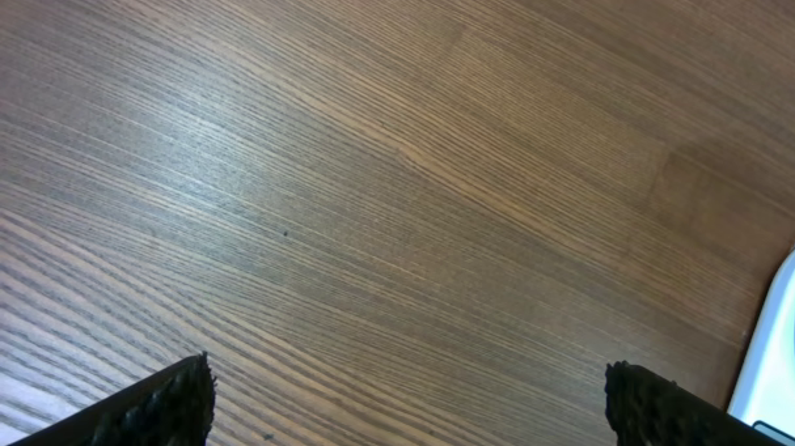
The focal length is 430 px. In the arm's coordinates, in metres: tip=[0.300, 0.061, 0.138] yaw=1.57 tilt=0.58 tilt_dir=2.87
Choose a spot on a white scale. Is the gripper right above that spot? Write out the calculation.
White scale: at (783, 402)
Where the gripper would land: (373, 318)
Gap right in the picture ≈ 0.257 m
Gap up in the picture ≈ -0.054 m
Picture right, in the arm's axes = (cos(yaw), sin(yaw)) = (cos(1.57), sin(1.57)) = (0.001, 1.000)
Picture up, in the arm's axes = (-sin(yaw), cos(yaw)) = (-1.000, 0.001)
Move = gap right × picture right + gap up × picture up = 0.257 × (0.001, 1.000) + (-0.054) × (-1.000, 0.001) = (0.054, 0.257) m
Goal = tip + move = (0.300, 0.061) + (0.054, 0.257) = (0.354, 0.318) m
Length of the move = √(0.054² + 0.257²) = 0.263 m
Lined up (within 0.02 m)? 0.263 ≥ 0.02, so no
